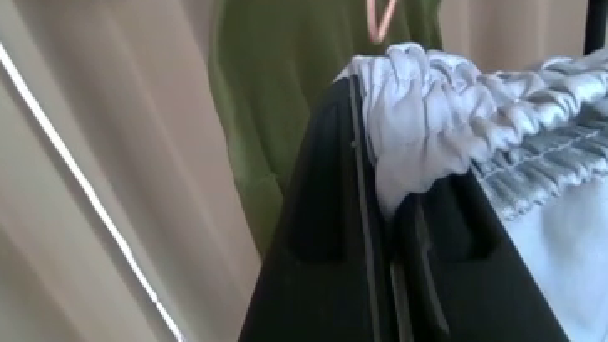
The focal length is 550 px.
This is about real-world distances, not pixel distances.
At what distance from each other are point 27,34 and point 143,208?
255mm

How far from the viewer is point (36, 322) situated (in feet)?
2.360

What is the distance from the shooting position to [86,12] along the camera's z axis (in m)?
0.534

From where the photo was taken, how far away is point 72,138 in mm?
604

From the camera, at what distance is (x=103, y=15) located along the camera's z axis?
54.3 cm

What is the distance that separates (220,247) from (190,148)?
0.623 ft

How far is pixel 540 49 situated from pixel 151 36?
634 mm

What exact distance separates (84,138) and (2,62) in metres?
0.117

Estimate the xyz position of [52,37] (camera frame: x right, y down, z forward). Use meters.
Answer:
(-0.247, -0.132, 0.534)

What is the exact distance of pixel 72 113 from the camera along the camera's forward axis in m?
0.587

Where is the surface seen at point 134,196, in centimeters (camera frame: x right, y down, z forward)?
(-20.5, 3.0, 67.8)

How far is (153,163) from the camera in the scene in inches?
26.14

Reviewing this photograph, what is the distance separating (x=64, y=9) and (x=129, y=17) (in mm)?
62

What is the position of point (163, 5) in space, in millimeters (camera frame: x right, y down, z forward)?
(-149, -176, 570)

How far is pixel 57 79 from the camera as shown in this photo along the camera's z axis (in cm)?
56.0

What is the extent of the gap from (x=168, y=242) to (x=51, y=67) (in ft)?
0.939

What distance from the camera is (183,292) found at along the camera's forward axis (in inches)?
31.82

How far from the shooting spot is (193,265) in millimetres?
794
